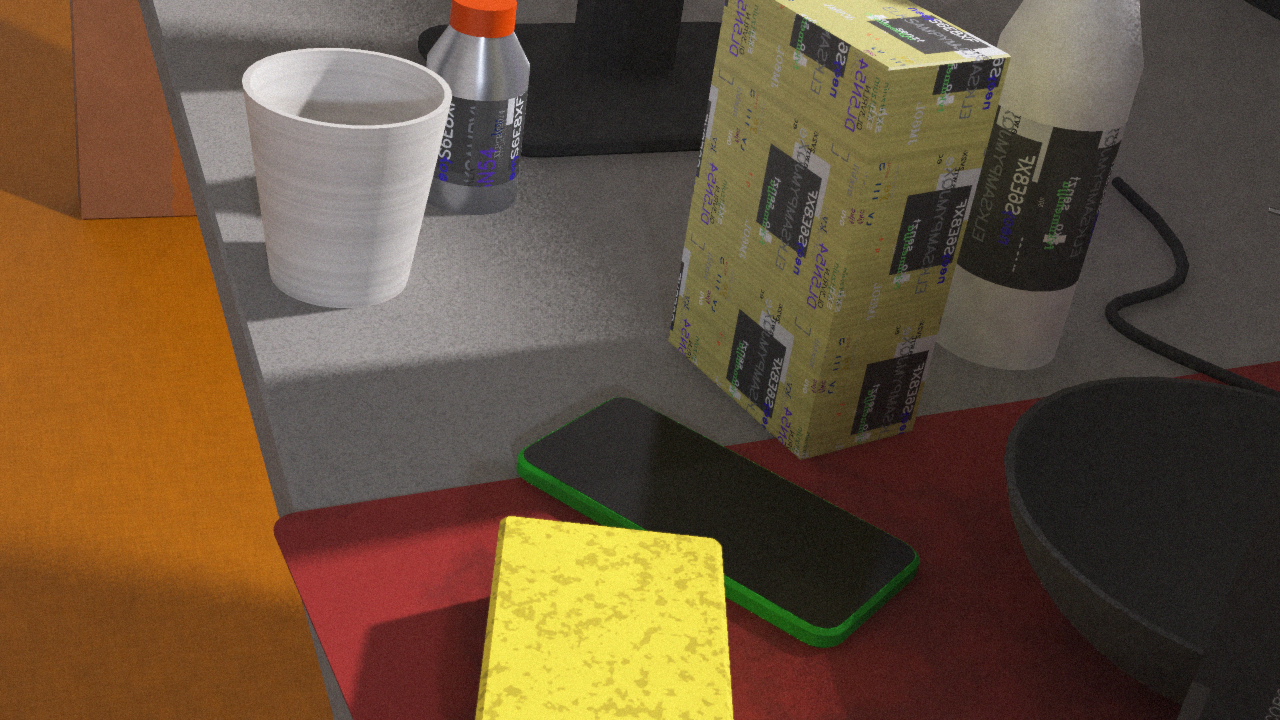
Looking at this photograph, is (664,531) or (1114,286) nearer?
(664,531)

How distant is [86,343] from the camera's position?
2.20m

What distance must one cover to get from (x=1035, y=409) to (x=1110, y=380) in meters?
0.04

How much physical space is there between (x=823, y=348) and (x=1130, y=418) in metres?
0.12

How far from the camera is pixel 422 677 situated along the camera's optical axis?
0.51 metres

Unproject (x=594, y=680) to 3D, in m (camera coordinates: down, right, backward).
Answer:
(0.091, -0.013, -0.469)

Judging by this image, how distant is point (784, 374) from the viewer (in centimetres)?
64.0

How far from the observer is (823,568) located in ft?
1.87

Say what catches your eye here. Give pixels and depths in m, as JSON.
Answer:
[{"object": "cup", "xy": [340, 173], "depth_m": 0.654}]

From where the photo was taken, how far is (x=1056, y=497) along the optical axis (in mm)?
602

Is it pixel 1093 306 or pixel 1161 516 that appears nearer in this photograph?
pixel 1161 516

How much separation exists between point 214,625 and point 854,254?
132.1 cm

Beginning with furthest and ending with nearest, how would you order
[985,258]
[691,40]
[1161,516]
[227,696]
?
[227,696]
[691,40]
[985,258]
[1161,516]

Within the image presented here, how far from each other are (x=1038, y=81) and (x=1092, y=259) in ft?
0.65

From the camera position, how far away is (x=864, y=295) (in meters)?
0.61

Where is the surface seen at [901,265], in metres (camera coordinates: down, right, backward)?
(-0.035, 0.098, -0.615)

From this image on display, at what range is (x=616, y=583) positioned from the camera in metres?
0.51

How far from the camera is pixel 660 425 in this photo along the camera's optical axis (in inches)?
25.01
